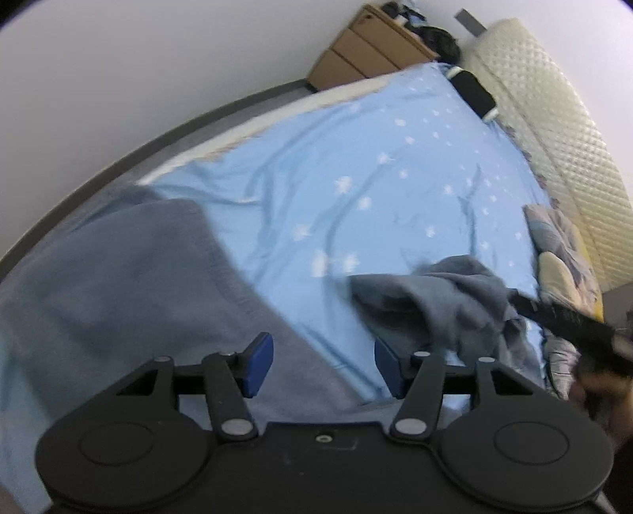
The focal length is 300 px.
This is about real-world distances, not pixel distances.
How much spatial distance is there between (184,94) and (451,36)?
1.206 metres

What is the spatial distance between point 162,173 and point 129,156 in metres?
0.701

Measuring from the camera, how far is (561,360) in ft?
1.784

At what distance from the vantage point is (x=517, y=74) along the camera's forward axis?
0.950 metres

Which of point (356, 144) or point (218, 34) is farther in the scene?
point (218, 34)

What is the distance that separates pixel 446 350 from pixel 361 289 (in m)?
0.145

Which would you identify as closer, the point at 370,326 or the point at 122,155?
the point at 370,326

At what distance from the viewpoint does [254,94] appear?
1.056 meters

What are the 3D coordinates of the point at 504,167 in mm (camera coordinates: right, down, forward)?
(681, -386, 909)

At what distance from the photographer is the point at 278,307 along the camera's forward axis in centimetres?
30.1

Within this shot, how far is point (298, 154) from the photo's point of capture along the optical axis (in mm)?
389

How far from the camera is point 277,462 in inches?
1.81

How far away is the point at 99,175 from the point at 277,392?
0.883 metres

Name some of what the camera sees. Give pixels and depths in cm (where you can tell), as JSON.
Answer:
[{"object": "cabinet", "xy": [367, 47], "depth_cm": 103.1}, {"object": "wall", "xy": [138, 59], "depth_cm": 45.2}, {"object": "bed sheet", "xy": [356, 157], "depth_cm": 44.9}, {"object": "bolster", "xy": [472, 92], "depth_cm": 97.0}, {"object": "padded headboard", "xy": [554, 103]}, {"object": "garment", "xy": [118, 269]}]

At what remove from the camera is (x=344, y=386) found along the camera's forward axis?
1.004 ft

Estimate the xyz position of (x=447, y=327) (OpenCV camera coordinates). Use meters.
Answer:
(0.147, 0.071, 0.324)

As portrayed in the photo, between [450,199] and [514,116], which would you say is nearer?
[450,199]

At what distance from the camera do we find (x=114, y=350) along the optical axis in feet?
0.638
